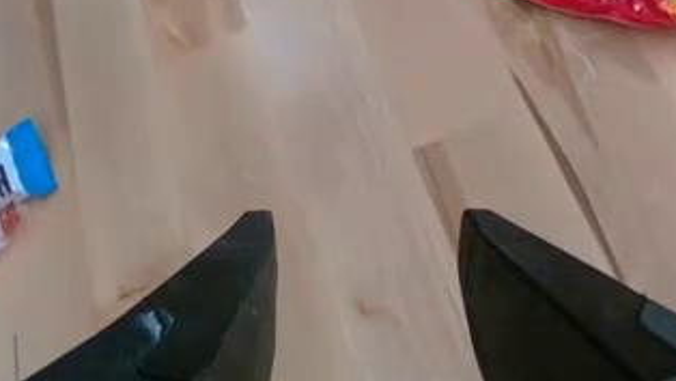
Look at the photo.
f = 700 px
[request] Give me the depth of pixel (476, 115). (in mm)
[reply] 251 millimeters
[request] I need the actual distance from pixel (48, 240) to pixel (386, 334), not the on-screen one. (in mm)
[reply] 141 millimeters
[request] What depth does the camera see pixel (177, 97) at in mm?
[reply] 286 millimeters
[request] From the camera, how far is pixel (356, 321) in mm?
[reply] 237 millimeters
